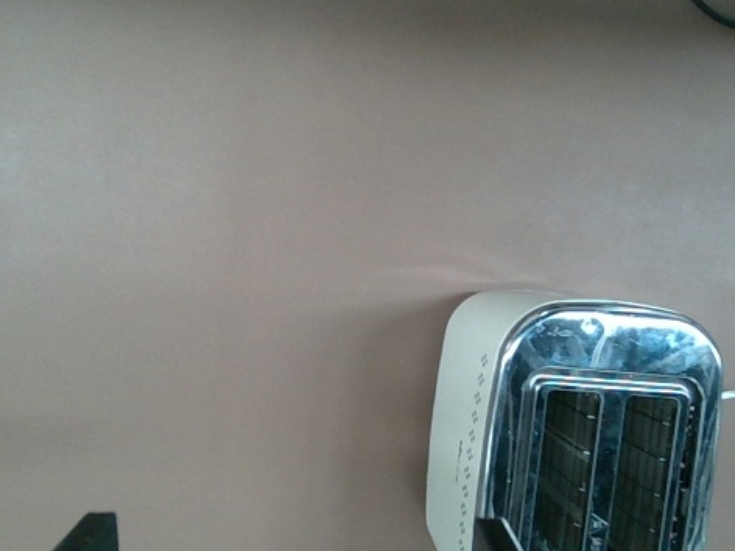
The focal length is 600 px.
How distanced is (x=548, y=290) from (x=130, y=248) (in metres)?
0.381

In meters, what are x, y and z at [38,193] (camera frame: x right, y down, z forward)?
(-0.287, -0.071, 0.515)

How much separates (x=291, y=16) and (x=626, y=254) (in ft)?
1.217

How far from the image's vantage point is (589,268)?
56.8 centimetres

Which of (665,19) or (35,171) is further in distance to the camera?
(665,19)

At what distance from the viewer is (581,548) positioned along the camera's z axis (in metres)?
0.388

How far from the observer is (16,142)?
0.512 m

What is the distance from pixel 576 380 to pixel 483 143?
0.254 meters

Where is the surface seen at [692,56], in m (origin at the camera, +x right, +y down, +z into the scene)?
(0.295, -0.199, 0.571)

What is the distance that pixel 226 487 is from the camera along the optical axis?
538 millimetres

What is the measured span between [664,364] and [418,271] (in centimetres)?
22.6

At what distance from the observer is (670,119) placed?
57.1cm

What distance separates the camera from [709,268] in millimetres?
580

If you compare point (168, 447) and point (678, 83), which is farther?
point (678, 83)

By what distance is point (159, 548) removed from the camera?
0.534 m

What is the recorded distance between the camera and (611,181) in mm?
567

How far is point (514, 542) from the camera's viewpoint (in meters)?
0.131

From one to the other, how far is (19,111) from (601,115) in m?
0.515

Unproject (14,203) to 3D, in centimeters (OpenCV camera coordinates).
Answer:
(-30.8, -6.3, 51.3)

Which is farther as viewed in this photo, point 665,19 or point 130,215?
point 665,19

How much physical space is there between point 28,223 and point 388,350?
0.337 m
